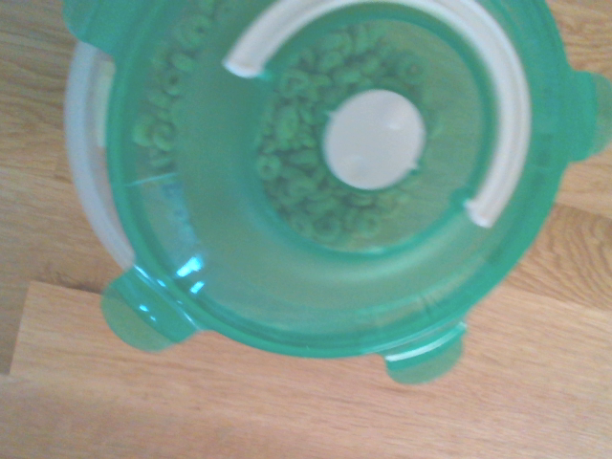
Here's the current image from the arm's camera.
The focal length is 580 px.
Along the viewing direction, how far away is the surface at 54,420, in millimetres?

About 288 millimetres from the camera.

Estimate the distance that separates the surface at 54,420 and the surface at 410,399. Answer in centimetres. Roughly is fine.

~18 centimetres

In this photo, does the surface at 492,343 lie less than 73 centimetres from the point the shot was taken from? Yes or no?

Yes.

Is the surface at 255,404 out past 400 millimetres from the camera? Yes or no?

No.

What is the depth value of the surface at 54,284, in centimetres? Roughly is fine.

Roughly 28 centimetres from the viewpoint.

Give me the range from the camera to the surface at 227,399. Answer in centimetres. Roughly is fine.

30 centimetres.

